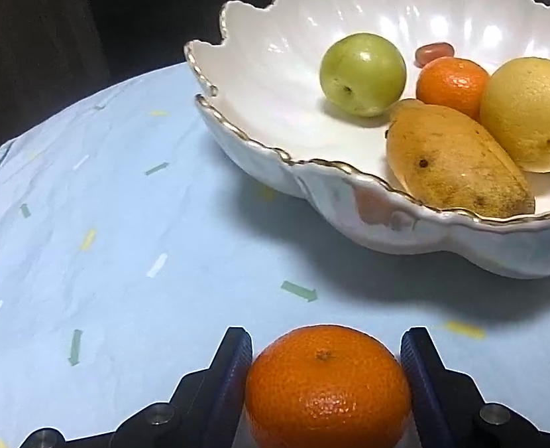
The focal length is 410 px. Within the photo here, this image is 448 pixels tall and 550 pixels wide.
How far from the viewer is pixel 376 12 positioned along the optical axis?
26.7cm

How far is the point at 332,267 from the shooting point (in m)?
0.167

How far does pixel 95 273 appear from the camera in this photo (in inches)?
7.09

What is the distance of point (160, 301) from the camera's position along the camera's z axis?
0.165m

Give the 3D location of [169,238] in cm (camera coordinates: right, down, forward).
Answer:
(-5.1, 0.7, 19.0)

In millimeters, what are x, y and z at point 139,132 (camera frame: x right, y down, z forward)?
(-92, -61, 260)

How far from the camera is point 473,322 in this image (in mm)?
139

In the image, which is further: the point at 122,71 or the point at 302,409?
the point at 122,71

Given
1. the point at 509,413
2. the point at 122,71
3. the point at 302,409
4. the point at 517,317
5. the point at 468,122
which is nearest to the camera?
the point at 509,413

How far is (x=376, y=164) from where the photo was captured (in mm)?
197

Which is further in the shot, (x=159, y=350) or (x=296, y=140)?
(x=296, y=140)

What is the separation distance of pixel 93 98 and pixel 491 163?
30.8cm

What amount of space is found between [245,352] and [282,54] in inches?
7.47

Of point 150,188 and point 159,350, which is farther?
point 150,188

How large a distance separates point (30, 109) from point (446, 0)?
495 millimetres

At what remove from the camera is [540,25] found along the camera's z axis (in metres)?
0.232

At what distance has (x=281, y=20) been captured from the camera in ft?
0.793

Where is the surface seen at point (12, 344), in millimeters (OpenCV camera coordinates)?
(-124, 54, 156)

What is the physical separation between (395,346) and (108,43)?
568mm

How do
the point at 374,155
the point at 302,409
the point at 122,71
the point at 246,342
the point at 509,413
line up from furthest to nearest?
the point at 122,71, the point at 374,155, the point at 246,342, the point at 302,409, the point at 509,413

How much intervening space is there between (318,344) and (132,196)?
5.88 inches

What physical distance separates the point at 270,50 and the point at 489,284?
179 millimetres

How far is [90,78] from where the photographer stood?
21.66 inches
